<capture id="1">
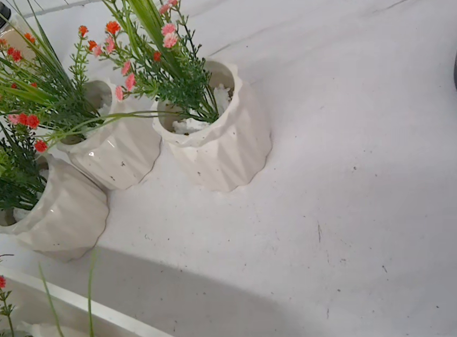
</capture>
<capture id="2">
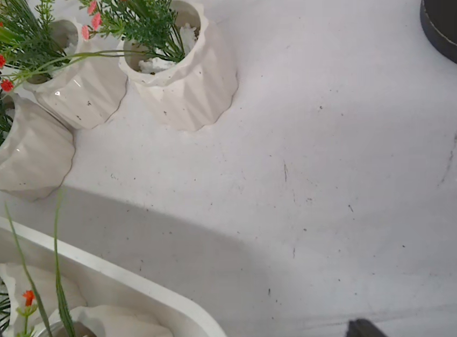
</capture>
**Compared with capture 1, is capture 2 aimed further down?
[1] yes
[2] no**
[1]

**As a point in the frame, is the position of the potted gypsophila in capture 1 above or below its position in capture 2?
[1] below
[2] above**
[1]

